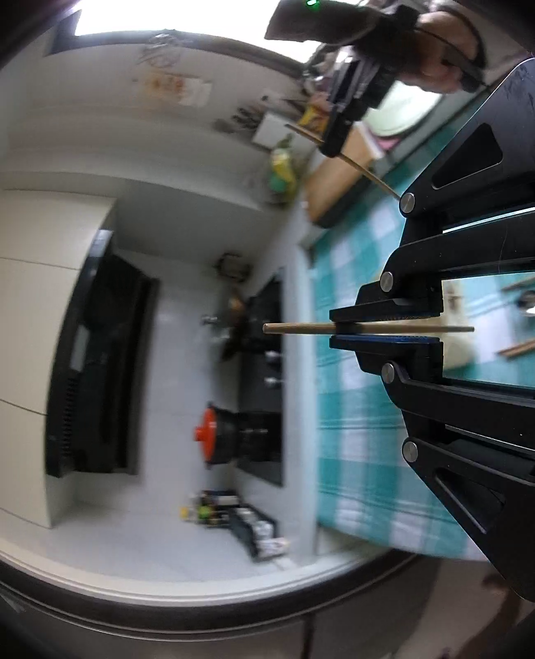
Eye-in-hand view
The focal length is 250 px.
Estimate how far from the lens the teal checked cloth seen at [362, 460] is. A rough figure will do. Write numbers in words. Forty-nine centimetres
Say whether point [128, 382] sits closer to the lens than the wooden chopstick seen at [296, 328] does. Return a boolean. False
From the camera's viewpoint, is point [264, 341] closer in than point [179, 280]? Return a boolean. True
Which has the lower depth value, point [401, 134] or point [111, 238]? Point [401, 134]
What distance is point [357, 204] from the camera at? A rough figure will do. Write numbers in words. Sixty-six centimetres
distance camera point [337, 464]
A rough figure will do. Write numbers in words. Fifty-six centimetres
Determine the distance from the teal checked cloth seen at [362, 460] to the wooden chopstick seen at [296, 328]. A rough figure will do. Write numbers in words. Forty-nine centimetres
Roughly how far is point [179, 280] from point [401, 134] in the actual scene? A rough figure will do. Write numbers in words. One hundred seventeen centimetres
